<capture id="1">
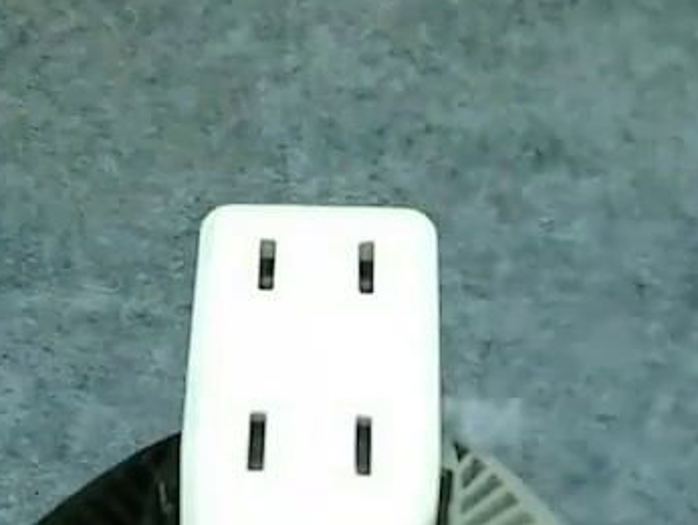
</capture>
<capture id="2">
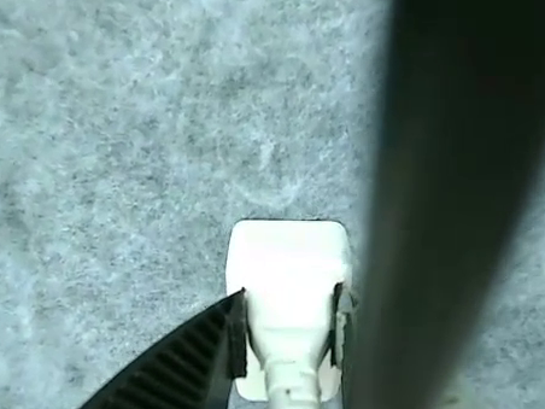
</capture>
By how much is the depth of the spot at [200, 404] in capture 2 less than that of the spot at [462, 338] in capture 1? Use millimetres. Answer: 127 millimetres
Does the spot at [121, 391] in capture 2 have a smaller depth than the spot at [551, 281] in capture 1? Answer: yes
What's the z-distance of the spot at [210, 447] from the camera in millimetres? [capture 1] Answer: 108 millimetres
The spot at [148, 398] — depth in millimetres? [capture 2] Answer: 93 millimetres
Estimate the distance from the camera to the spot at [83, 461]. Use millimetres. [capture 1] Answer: 226 millimetres
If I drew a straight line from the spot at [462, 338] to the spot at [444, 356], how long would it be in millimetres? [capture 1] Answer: 6 millimetres
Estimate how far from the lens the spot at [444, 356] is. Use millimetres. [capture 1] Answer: 224 millimetres
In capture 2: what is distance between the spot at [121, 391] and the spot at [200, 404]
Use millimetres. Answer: 14 millimetres
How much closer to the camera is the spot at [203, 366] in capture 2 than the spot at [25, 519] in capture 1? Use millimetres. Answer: 125 millimetres
